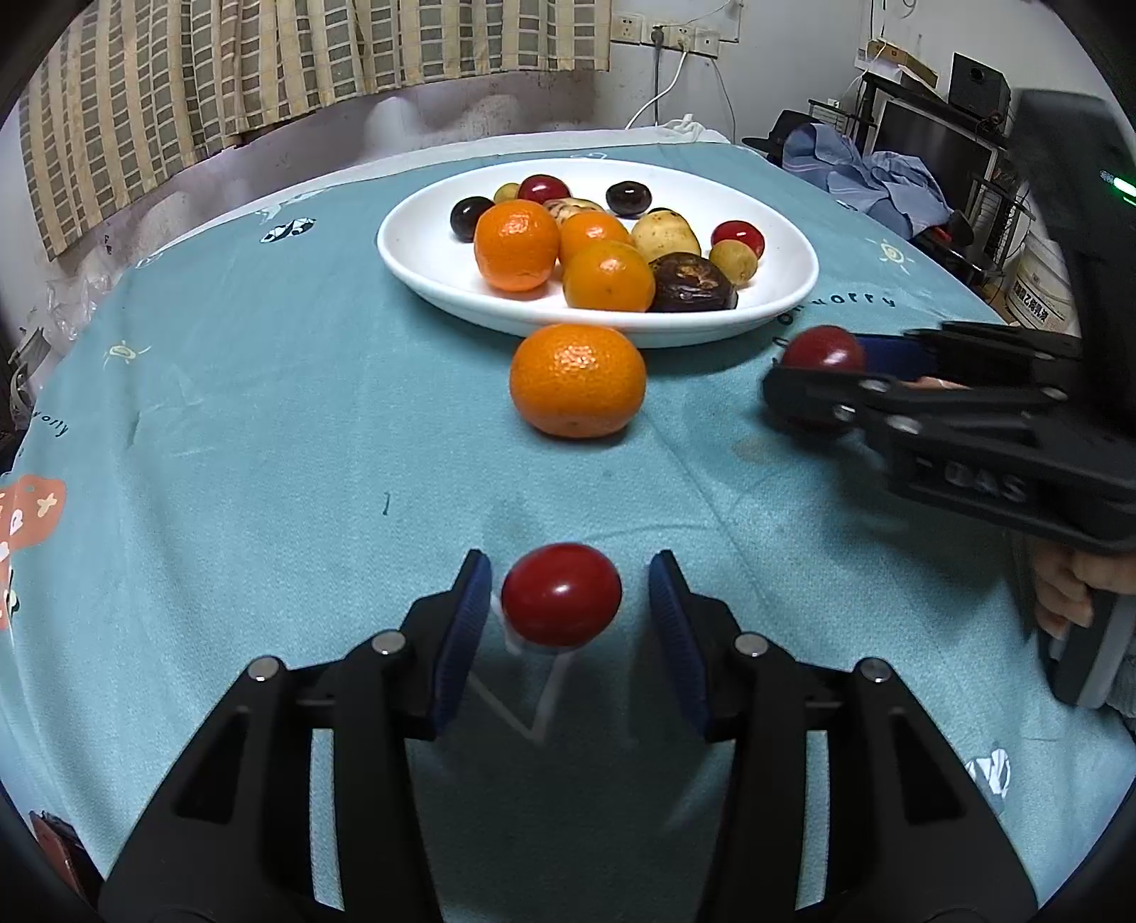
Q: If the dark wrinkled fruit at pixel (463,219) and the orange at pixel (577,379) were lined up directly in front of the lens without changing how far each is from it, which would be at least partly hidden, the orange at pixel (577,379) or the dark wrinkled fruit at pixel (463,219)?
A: the dark wrinkled fruit
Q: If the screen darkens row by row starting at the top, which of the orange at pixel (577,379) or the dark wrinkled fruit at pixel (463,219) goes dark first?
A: the dark wrinkled fruit
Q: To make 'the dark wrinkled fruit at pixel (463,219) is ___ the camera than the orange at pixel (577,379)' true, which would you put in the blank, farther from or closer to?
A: farther from
